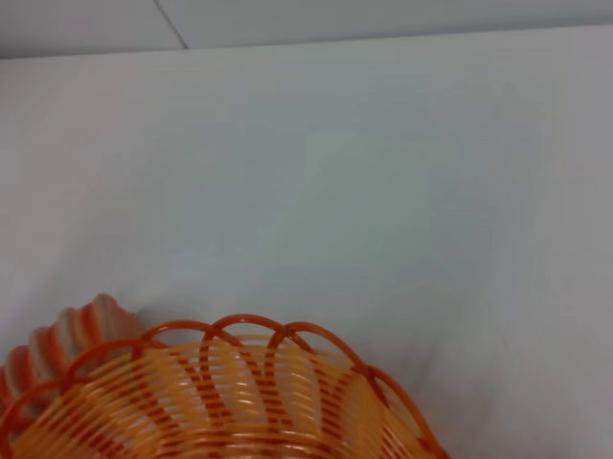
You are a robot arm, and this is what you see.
> Depth reading at pixel x=390, y=283? (Unit: centimeters) Tell me briefly.
Looks like 27.1 cm.
> Is pixel x=591, y=363 more in the foreground than pixel x=205, y=256?
Yep
> Depth to pixel x=442, y=32, please. (Unit: centimeters) Tell me briefly.
Close to 36.9 cm.
> Checking: how far is pixel x=322, y=39 from my camera right now? (Unit: centimeters) Tell me briefly.
Estimated at 42.1 cm.
> does pixel x=0, y=284 sit further than 90 cm away from the lens
Nope
> For this image, determine the depth of pixel x=465, y=346. (Unit: centimeters) Tell me briefly.
It's 23.8 cm away.
> What is the direct line distance between pixel x=442, y=32 and pixel x=322, y=39? (Unit: centimeters) Tell me briefly.
Roughly 9.2 cm.
